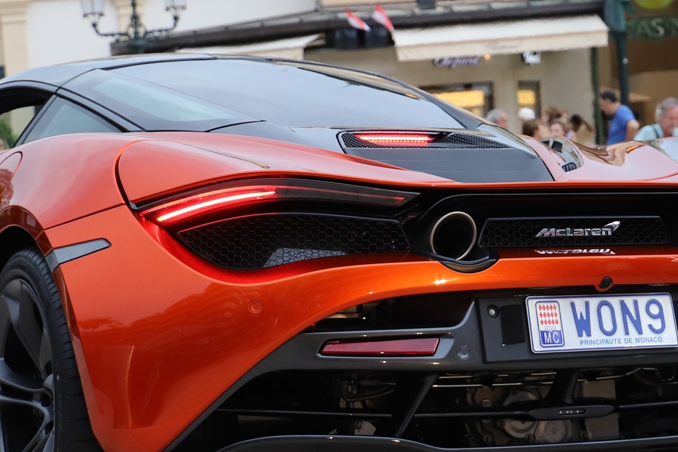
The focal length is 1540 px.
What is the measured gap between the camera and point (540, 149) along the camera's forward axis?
3778mm

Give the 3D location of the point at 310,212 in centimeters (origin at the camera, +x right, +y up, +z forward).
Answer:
(-6, 3, 322)

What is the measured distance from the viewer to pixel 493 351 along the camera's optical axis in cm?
327

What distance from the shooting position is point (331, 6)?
91.4 feet

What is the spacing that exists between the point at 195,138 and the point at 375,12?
73.5 feet

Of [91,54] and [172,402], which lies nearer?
[172,402]

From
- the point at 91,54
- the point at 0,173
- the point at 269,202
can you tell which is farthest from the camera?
the point at 91,54

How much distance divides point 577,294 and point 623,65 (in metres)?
21.7

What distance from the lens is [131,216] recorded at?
10.9 ft

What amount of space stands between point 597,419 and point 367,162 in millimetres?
810

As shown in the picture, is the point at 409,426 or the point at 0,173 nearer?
the point at 409,426

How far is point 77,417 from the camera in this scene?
341cm

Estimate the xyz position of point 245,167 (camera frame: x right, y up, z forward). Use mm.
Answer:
(-194, 121, 3210)

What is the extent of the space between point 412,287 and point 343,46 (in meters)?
22.4

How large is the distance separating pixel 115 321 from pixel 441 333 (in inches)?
27.4

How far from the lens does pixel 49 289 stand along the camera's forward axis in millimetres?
3493

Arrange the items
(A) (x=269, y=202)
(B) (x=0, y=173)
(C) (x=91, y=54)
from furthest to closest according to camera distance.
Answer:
1. (C) (x=91, y=54)
2. (B) (x=0, y=173)
3. (A) (x=269, y=202)

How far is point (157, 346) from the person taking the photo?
323 cm

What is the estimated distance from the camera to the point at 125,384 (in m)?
3.27

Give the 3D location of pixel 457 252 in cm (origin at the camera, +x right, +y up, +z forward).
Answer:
(25, -6, 331)

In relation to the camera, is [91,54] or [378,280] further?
[91,54]

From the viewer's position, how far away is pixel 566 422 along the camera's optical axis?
11.5 feet

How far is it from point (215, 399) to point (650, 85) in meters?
30.1
